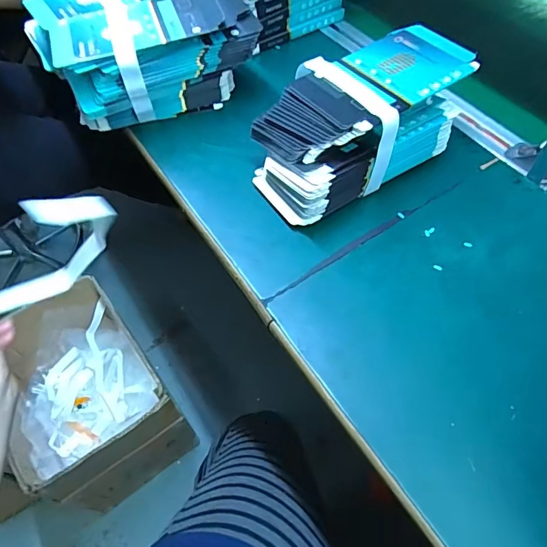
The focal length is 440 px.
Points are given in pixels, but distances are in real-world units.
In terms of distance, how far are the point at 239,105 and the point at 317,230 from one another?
0.207 metres

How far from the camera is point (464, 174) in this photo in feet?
1.468

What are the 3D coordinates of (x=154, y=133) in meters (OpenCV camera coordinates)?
(-0.136, -0.160, 0.502)

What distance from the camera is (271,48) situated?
0.578 meters

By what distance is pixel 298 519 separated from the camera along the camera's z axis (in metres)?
0.509

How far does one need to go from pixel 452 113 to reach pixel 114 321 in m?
0.743

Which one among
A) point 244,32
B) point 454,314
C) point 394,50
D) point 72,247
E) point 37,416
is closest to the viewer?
point 454,314

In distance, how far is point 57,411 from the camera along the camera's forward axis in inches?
32.59

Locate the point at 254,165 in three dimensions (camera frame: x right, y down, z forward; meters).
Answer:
(-0.020, -0.114, 0.463)

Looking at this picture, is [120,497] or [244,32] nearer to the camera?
[244,32]

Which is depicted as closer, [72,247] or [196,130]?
[196,130]

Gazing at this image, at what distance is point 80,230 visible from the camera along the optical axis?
1.180m

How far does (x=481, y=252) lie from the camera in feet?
1.295

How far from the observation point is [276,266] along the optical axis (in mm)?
398

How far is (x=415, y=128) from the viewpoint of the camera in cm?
41.0

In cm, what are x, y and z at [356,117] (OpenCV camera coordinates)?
(7.1, -13.2, 37.2)

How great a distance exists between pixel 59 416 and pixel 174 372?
1.041ft

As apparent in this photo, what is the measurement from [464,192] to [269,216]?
195 mm

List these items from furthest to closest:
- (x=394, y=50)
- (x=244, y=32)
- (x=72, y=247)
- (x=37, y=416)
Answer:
(x=72, y=247) → (x=37, y=416) → (x=244, y=32) → (x=394, y=50)

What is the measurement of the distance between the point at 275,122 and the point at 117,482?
0.734 m

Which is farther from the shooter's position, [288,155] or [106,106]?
[106,106]

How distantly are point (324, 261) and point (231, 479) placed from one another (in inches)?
13.14

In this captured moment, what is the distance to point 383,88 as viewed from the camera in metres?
0.390
